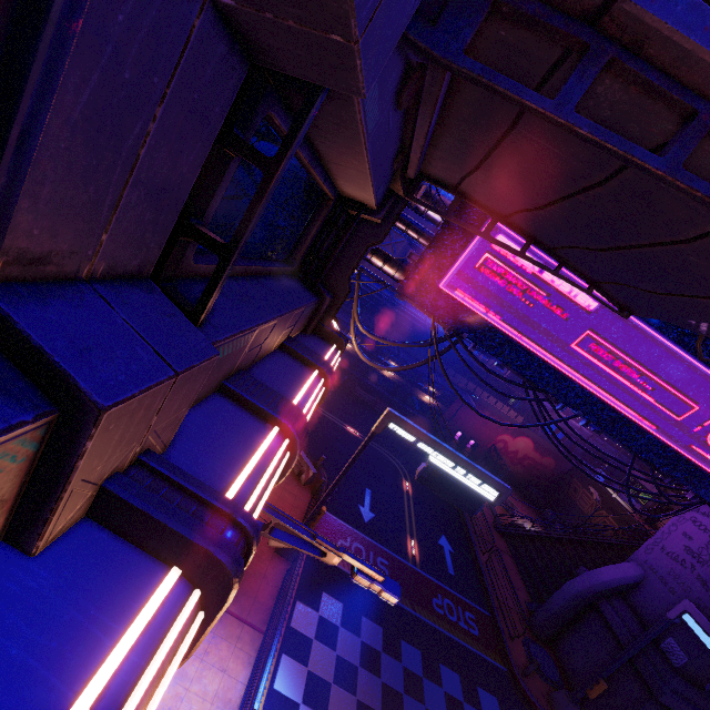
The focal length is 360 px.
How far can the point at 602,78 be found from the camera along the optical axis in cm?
201

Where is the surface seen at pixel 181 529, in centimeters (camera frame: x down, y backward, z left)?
(79, -161, 79)

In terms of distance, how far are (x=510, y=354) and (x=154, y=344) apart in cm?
1241

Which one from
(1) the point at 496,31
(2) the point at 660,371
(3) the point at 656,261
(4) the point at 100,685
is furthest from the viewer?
(2) the point at 660,371

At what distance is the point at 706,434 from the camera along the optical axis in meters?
11.9

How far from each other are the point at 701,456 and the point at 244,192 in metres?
16.7

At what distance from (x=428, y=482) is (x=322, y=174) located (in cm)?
1134

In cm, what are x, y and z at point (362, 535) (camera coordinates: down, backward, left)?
(899, -1770, -36)

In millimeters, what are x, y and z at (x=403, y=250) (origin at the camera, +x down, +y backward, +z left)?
(-3560, -12055, -1639)

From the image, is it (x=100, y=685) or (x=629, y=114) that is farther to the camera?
(x=629, y=114)

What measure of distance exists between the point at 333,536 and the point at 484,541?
1290 centimetres

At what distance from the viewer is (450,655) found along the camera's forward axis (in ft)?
48.0

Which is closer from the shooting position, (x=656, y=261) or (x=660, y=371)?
(x=656, y=261)

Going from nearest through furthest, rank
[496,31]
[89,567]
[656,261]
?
1. [89,567]
2. [496,31]
3. [656,261]

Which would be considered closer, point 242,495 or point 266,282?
point 242,495

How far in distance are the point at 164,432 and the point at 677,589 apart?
75.2 feet

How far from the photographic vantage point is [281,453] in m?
2.94

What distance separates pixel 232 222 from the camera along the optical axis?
10.3 ft

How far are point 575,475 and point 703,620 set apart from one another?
2505cm

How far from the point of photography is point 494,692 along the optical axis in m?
14.3

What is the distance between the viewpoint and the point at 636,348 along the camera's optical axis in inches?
441

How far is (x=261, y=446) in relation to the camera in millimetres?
2773

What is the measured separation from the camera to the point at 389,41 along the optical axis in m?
1.53
